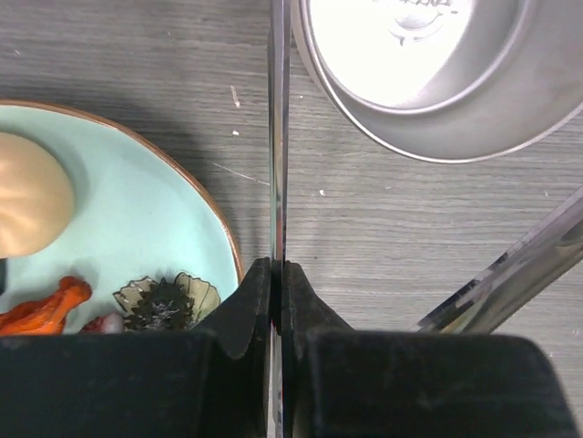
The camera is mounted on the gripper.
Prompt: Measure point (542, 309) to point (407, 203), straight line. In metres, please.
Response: 0.13 metres

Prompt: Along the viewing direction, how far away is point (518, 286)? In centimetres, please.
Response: 12 centimetres

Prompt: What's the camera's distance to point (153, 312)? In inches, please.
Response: 8 inches

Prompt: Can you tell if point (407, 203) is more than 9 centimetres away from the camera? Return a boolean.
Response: True

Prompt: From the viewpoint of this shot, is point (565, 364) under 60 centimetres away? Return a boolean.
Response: True

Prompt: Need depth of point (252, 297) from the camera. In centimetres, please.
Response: 10 centimetres

